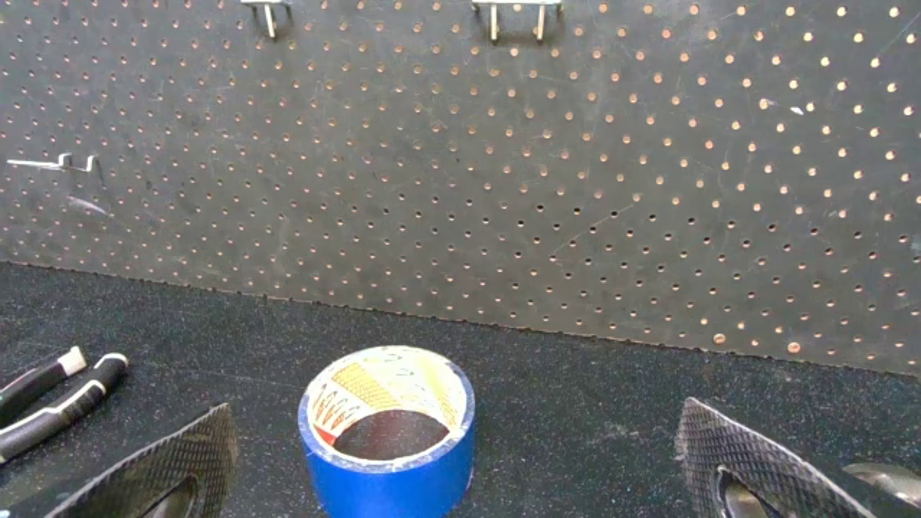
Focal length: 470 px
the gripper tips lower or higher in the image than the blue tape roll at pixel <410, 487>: higher
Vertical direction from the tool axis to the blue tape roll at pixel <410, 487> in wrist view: down
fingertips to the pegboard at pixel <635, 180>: 10.4 inches
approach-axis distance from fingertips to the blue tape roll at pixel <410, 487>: 2.9 inches
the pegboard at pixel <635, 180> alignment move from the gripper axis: right 4.5 inches, down 1.1 inches
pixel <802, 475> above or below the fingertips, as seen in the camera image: below
